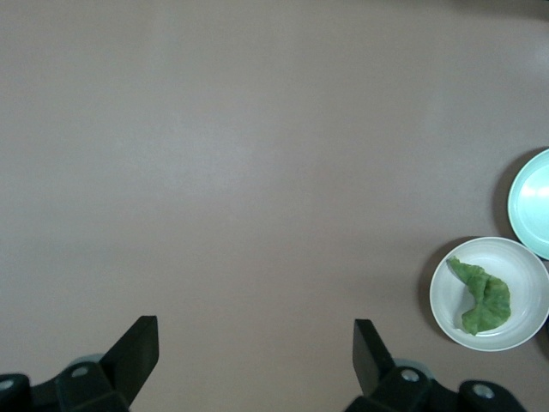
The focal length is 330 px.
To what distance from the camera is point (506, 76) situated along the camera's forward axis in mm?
569

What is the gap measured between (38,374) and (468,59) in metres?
1.03

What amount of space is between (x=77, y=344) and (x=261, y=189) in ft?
1.61

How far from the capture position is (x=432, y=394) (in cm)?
10.0

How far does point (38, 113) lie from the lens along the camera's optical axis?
25.70 inches

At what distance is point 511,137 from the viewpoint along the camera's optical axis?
1.878 feet

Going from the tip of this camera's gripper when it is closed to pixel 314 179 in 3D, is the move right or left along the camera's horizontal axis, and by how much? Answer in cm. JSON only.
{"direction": "right", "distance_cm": 7.8}

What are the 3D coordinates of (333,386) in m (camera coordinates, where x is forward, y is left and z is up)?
(0.623, -0.106, -0.334)

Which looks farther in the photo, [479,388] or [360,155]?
[360,155]

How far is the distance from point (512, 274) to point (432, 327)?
16.5 cm

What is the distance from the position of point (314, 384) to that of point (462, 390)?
0.60 metres

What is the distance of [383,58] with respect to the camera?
0.59m

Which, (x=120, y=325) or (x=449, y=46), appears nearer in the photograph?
(x=449, y=46)

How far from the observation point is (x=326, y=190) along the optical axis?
607mm

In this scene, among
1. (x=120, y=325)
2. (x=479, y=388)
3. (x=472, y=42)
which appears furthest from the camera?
(x=120, y=325)

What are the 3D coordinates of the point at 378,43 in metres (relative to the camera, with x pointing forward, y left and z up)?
(0.586, -0.180, 0.295)

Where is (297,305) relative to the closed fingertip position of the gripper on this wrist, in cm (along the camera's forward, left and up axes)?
(45.8, -4.8, -11.8)

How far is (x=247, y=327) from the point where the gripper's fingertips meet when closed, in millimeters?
499

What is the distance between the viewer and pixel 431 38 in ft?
1.90

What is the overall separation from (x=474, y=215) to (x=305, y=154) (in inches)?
12.56

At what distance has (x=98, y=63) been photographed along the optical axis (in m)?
0.64

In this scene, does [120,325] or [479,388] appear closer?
[479,388]

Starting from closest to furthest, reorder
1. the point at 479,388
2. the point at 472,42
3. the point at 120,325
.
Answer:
the point at 479,388 → the point at 472,42 → the point at 120,325

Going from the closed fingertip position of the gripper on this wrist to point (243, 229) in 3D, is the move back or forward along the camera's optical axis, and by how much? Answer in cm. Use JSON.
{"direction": "forward", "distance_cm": 46.1}

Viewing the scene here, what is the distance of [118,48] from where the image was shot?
0.63 m

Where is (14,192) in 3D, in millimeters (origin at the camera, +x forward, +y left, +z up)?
(666, 532, 34)

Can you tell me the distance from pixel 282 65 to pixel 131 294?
52.5 centimetres
